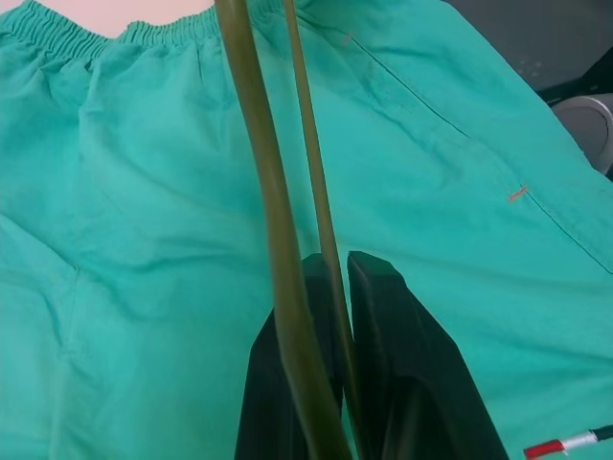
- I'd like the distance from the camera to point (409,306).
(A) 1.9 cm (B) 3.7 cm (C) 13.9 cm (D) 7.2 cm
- D
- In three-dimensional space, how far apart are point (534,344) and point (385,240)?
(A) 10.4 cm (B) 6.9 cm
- B
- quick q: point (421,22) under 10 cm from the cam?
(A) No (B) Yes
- A
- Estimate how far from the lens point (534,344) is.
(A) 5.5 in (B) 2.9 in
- A
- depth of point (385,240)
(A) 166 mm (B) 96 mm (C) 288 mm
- A
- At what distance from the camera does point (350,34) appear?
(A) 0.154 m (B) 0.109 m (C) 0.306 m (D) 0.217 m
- D
